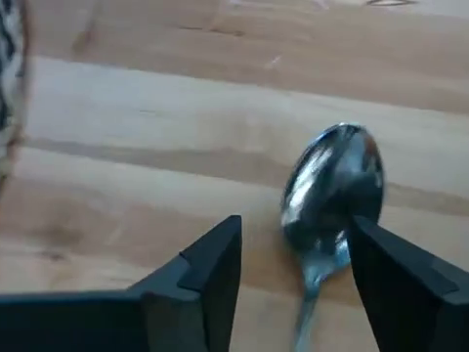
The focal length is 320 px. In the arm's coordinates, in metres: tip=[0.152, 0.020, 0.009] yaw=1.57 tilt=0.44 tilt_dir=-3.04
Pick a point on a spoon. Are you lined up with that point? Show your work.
Spoon: at (336, 191)
Spot straight below the gripper: (302, 227)
Offset right in the picture ≈ 0.013 m
Offset up in the picture ≈ 0.013 m
Picture right, in the arm's axes = (cos(yaw), sin(yaw)) = (cos(1.57), sin(1.57)) = (0.001, 1.000)
Picture up, in the arm's axes = (-sin(yaw), cos(yaw)) = (-1.000, 0.001)
Move = offset right × picture right + offset up × picture up = 0.013 × (0.001, 1.000) + 0.013 × (-1.000, 0.001) = (-0.013, 0.013) m
Target = tip + move = (0.152, 0.020) + (-0.013, 0.013) = (0.139, 0.033) m
Distance to move = √((-0.013)² + 0.013²) = 0.018 m
Lined up (within 0.02 m)? 0.018 < 0.02, so yes
